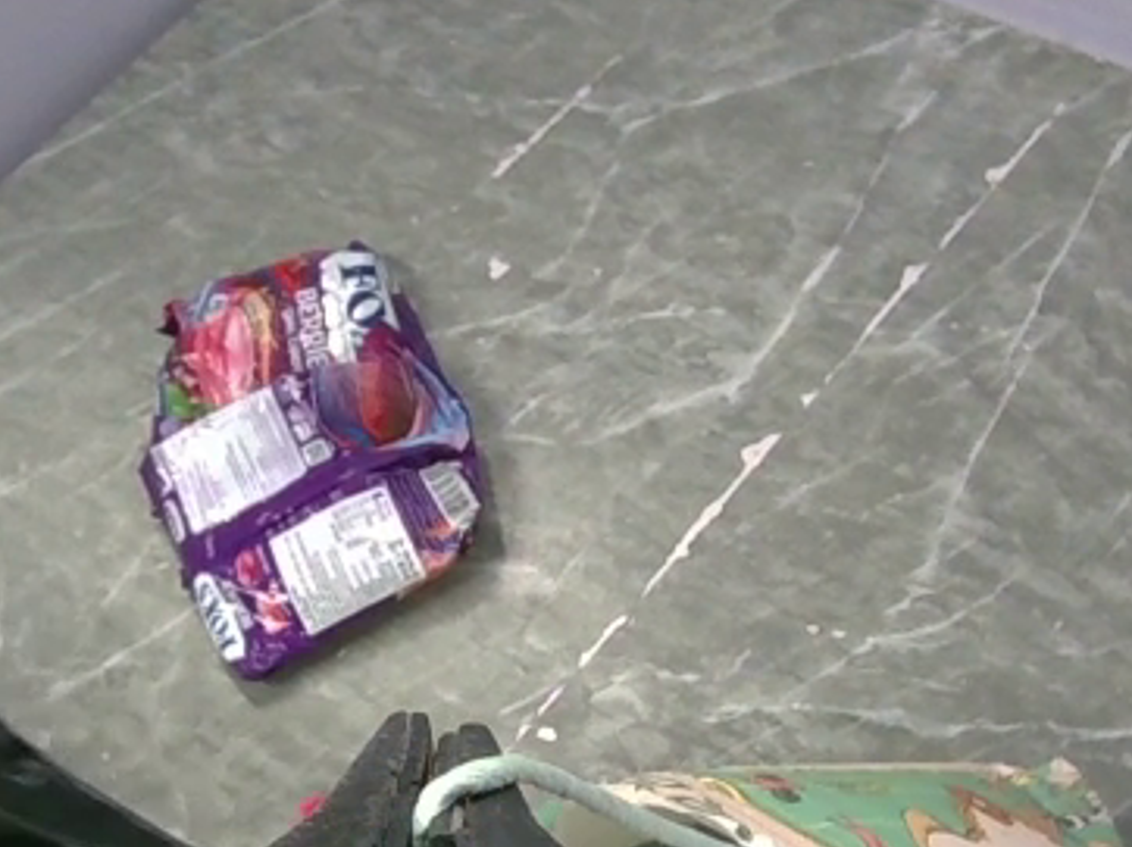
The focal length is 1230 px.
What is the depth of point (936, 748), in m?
0.49
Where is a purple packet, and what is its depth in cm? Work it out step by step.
Location: (314, 470)
Edge pixels: (163, 519), (439, 372)
Apparent size = sqrt((439 - 163)^2 + (519 - 372)^2) = 313 px
Actual size ≈ 14.8 cm
Depth = focal length * actual size / apparent size = 1230 * 14.8 / 313 = 58.2 cm
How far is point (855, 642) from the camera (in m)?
0.52
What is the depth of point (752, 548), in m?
0.55
